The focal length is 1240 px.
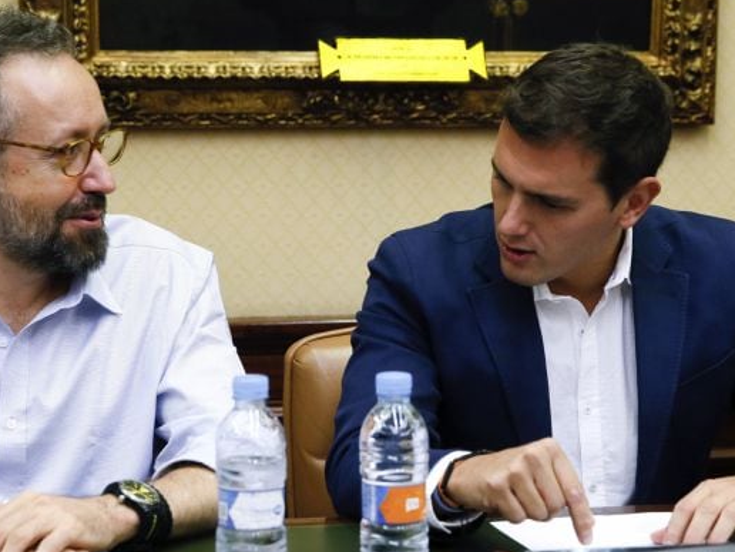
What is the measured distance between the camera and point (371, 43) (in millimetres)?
3002

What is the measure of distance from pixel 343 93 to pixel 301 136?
15 cm

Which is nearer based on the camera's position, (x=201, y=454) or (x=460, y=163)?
(x=201, y=454)

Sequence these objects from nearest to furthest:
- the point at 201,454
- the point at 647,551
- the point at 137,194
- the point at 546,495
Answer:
the point at 647,551 < the point at 546,495 < the point at 201,454 < the point at 137,194

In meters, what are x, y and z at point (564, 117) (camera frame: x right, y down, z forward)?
(0.29, -0.23, 1.85)

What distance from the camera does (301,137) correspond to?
3071 millimetres

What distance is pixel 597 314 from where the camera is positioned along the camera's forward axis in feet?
6.56

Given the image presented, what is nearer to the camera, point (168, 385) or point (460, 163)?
point (168, 385)

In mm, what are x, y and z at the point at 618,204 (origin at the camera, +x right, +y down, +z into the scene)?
(393, -111, 1948)

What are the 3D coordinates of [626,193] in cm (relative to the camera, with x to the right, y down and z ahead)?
(40, -13, 195)

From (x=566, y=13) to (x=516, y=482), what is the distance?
1.91m

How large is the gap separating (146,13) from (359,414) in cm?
149

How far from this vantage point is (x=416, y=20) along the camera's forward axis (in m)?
3.03

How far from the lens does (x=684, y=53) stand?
3.15m

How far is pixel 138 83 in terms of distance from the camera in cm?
292

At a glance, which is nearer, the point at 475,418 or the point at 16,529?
the point at 16,529

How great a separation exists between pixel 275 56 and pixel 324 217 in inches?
16.6

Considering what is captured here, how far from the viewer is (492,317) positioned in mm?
1948

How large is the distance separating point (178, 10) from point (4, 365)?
1305mm

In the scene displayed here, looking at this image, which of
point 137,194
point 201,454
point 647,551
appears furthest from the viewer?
point 137,194

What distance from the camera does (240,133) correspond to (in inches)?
120

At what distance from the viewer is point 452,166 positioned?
315 centimetres

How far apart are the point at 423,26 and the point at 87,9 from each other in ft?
2.64
